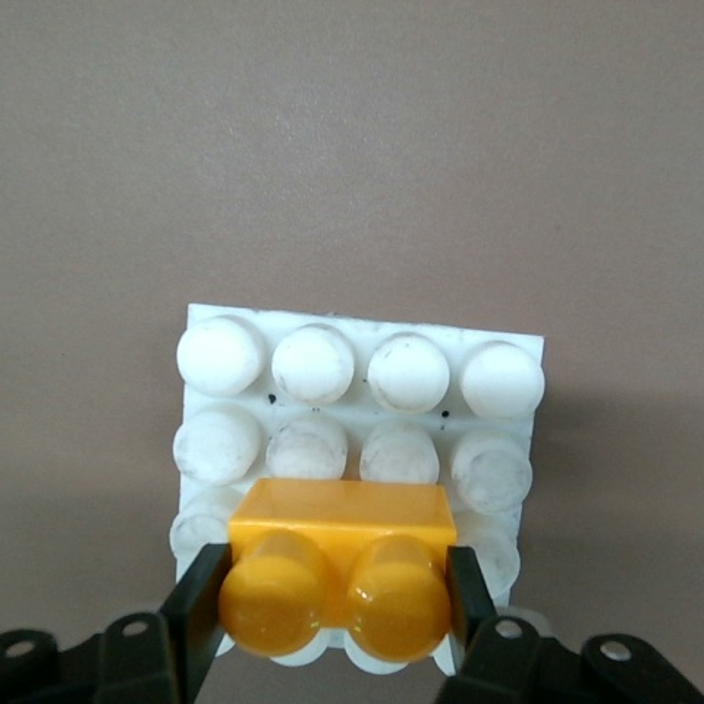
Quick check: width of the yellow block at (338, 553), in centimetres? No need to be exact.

The yellow block at (338, 553): about 5 centimetres.

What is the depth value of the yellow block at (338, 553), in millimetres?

It's roughly 152 millimetres from the lens.

